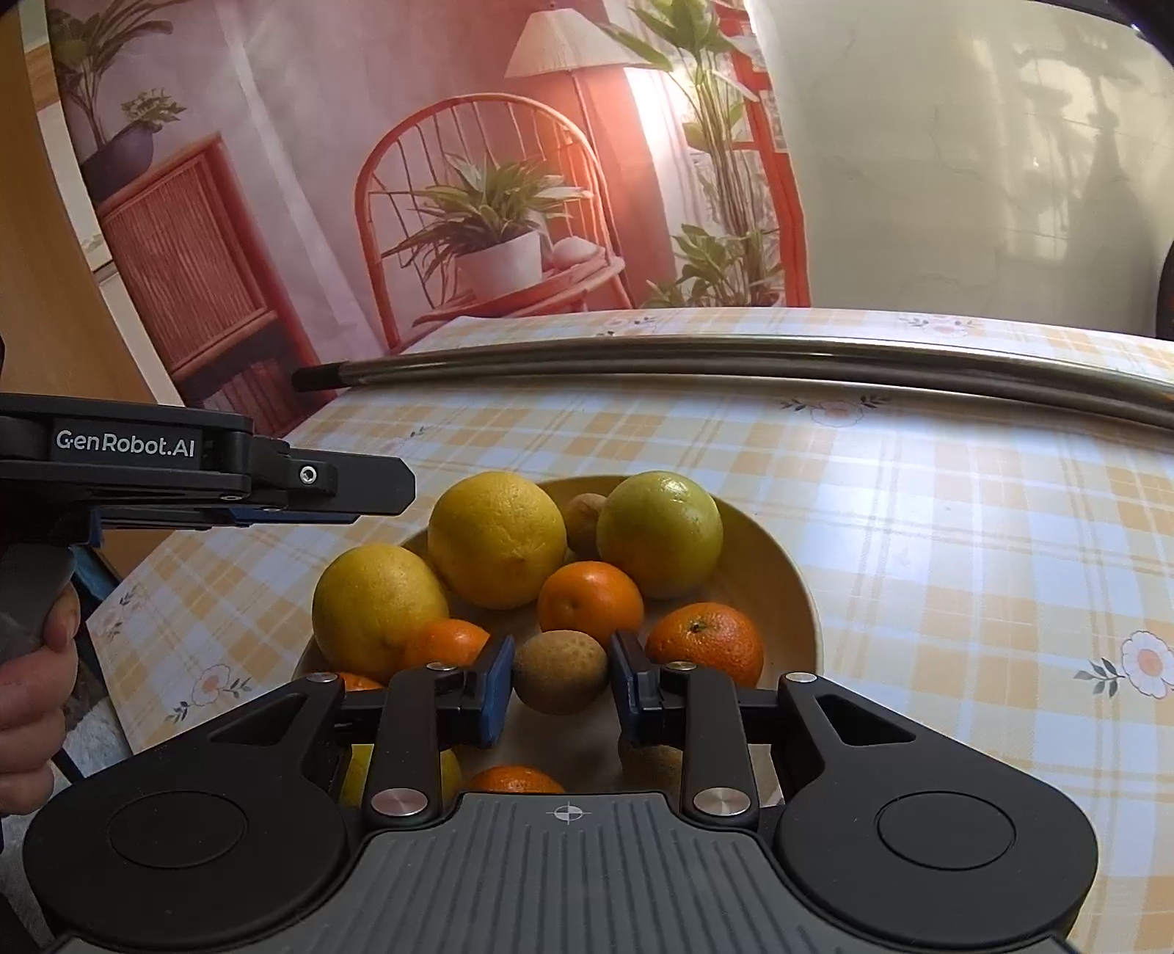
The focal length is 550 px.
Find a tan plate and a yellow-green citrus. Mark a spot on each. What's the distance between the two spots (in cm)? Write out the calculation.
Tan plate: pixel (795, 587), depth ≈ 16.6 cm
Yellow-green citrus: pixel (658, 531), depth ≈ 18.4 cm
Difference across the image ≈ 4.7 cm
Depth difference = 18.4 - 16.6 = 1.8 cm
Total distance = √(difference across the image² + depth difference²) = √(4.7² + 1.8²) = 5.0 cm
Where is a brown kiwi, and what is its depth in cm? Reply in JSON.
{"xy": [560, 672], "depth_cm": 12.4}
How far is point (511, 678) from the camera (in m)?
0.123
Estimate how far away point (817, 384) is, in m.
0.308
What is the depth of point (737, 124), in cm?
83.5
